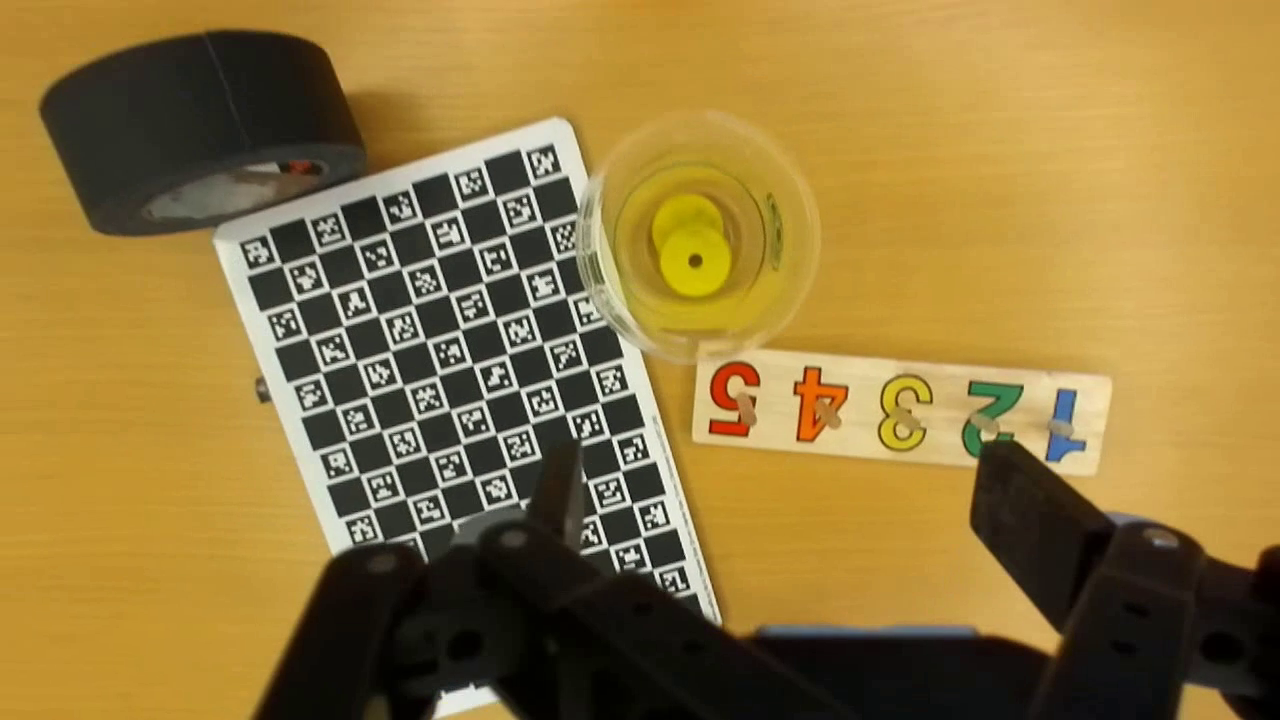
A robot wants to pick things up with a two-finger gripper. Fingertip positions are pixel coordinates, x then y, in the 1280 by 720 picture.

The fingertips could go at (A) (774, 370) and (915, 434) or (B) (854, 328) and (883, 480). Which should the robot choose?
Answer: B

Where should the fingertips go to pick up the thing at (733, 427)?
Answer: [[883, 472], [901, 338]]

